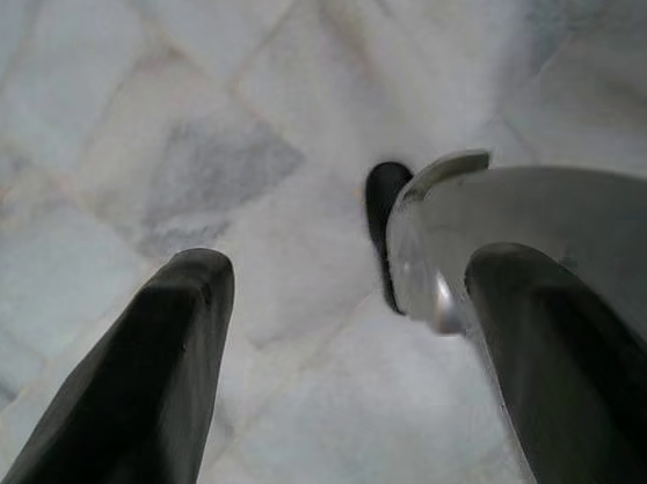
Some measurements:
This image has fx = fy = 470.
What is the depth value of the surface at x=17, y=419? Answer in millimeters.
Somewhere near 691 millimeters.
The surface at x=222, y=303 — depth? Answer in millimeters.
It's roughly 88 millimeters from the lens.
Find the distance between the surface at x=107, y=42 and the camera. Answer in millimeters.
580 millimeters from the camera.
For this image, determine the depth of the surface at x=311, y=241. Answer in millimeters.
I'd say 602 millimeters.
What's the depth to the surface at x=274, y=467? Answer in millimeters.
Depth: 663 millimeters.
